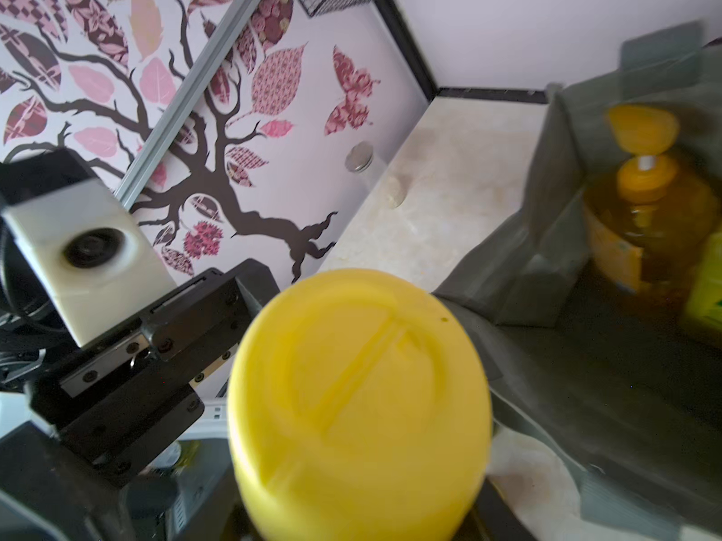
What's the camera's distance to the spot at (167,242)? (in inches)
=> Roughly 24.7 inches.
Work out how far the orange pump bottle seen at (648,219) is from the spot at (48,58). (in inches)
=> Estimated: 30.4 inches.
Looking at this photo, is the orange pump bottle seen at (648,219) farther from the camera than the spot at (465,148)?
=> no
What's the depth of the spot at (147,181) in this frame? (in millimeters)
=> Maybe 562 millimeters.
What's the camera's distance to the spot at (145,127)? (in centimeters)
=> It's about 52.2 centimeters away.
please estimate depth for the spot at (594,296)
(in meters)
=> The spot at (594,296) sits about 0.422 meters away.
